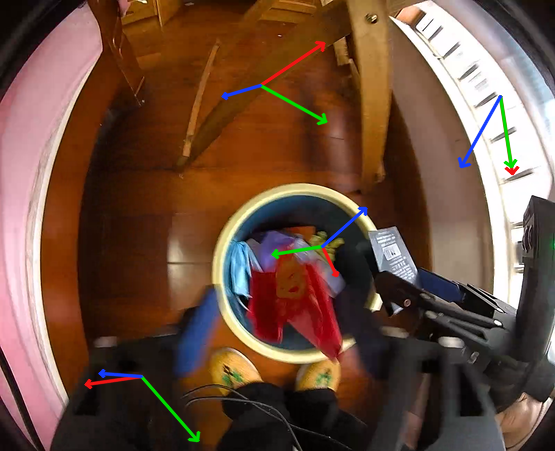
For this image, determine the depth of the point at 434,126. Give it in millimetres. Depth: 441mm.
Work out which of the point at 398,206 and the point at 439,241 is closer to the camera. The point at 439,241.
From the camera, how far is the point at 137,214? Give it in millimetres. It's roughly 457mm from the lens.
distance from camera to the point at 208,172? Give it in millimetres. It's 497mm away.
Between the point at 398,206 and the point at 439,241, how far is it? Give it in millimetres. Roughly 173mm in a straight line.
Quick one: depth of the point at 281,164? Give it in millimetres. The point at 281,164 sits about 531mm away.
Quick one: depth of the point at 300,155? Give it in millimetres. About 544mm from the camera.
